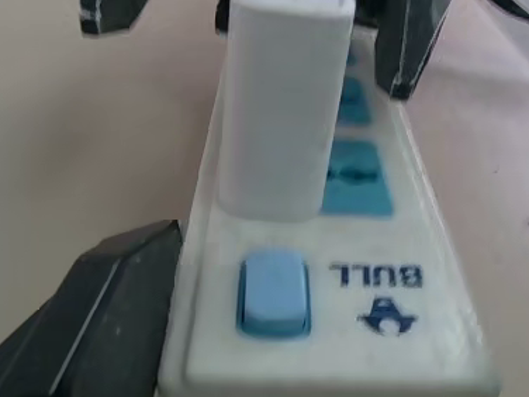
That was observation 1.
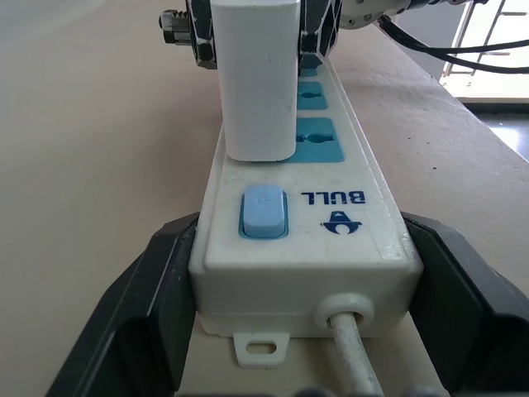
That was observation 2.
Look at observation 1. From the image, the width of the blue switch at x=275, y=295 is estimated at 1 cm.
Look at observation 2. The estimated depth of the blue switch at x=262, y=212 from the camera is 8 cm.
